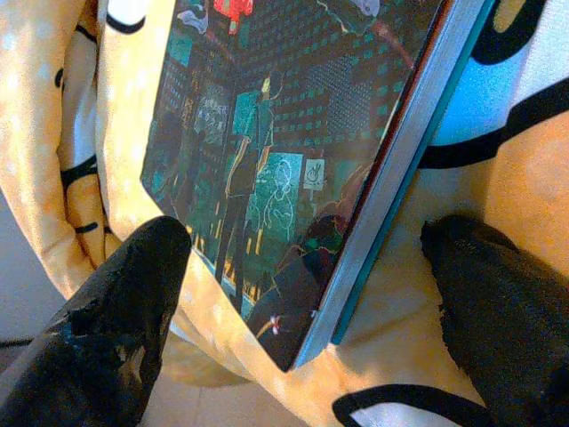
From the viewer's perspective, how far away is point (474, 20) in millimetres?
78

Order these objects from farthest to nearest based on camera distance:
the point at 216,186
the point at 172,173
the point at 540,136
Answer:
the point at 172,173
the point at 216,186
the point at 540,136

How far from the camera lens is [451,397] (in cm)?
9.7

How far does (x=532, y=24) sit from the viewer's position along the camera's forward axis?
7.9cm

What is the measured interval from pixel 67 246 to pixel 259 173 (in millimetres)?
246

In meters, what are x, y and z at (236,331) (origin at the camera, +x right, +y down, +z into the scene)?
(-0.024, 0.061, 0.180)

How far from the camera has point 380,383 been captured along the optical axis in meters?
0.11

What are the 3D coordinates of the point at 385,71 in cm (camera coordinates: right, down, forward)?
(2.2, -3.1, 7.9)

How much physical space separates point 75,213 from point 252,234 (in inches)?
9.39

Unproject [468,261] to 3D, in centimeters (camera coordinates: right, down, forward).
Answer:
(4.1, 1.2, 8.0)

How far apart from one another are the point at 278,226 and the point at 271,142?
0.087ft

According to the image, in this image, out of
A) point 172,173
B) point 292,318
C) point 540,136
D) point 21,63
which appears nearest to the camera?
point 540,136

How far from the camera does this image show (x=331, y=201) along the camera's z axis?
9.4 cm

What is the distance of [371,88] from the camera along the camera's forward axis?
0.08m

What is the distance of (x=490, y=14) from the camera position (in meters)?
0.08

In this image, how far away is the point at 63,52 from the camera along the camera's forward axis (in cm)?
26.4

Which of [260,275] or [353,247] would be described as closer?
[353,247]

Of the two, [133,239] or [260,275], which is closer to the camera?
[133,239]

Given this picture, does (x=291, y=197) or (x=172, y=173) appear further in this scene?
(x=172, y=173)

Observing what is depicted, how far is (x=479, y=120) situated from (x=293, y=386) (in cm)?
12.2

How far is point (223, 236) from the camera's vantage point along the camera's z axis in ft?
0.46

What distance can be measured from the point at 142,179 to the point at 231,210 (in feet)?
0.33

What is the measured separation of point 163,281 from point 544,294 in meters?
0.07
